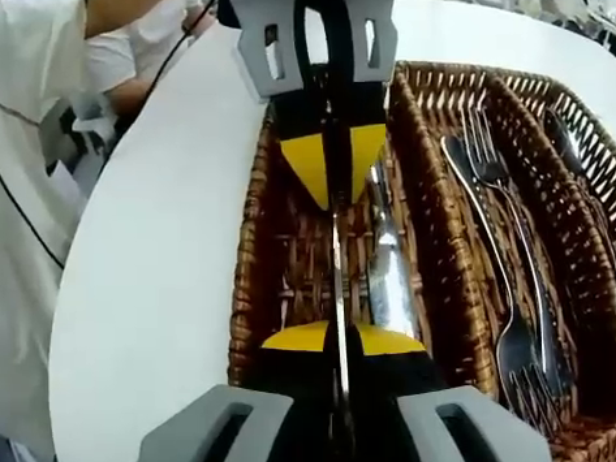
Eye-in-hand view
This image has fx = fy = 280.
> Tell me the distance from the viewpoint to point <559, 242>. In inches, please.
Roughly 4.4 in from the viewpoint.
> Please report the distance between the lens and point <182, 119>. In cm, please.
Approximately 26.0 cm.
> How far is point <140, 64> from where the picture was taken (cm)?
Somewhere near 54.7 cm.
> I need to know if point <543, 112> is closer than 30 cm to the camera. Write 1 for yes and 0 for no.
1
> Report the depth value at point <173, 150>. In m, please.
Somewhere near 0.233 m.
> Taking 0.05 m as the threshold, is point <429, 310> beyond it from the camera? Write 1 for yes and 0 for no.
1
